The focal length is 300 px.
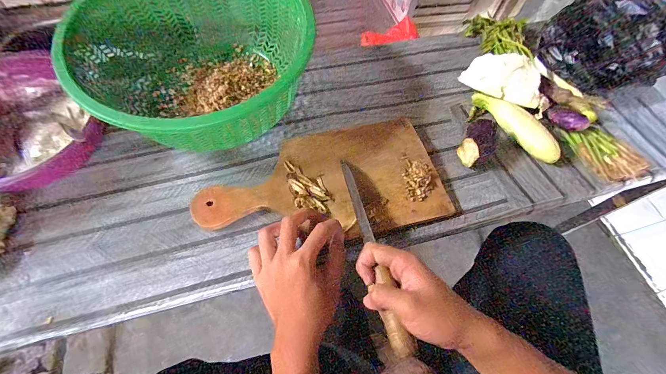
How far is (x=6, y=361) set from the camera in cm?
89.1

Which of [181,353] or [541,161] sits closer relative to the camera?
[541,161]

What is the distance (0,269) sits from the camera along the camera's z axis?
0.35 metres

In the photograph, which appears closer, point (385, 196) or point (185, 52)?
point (385, 196)

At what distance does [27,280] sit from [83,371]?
0.84 m

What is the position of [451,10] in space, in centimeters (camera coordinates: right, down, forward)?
(45.8, -68.5, 115.3)

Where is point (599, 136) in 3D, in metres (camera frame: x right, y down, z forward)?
(0.423, -0.081, 0.472)

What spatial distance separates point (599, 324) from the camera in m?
1.12

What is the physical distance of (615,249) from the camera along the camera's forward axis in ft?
3.95

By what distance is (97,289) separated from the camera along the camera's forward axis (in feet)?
1.16

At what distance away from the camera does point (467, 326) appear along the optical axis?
283mm

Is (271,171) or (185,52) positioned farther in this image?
(185,52)

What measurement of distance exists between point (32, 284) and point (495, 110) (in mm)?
698

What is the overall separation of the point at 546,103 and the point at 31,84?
821 mm

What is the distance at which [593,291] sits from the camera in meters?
1.14

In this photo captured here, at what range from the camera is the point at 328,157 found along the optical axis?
1.460 ft

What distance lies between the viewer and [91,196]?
16.27 inches

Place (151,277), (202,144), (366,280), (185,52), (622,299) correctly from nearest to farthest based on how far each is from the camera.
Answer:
(366,280)
(151,277)
(202,144)
(185,52)
(622,299)

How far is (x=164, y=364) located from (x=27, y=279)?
2.594 feet

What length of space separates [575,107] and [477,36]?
237 mm

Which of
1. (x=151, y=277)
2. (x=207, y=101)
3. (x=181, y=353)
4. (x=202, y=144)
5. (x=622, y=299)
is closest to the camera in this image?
(x=151, y=277)

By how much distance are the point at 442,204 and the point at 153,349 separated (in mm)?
1093

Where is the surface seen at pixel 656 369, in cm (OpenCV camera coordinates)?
(112.6, 63.5, 103.4)
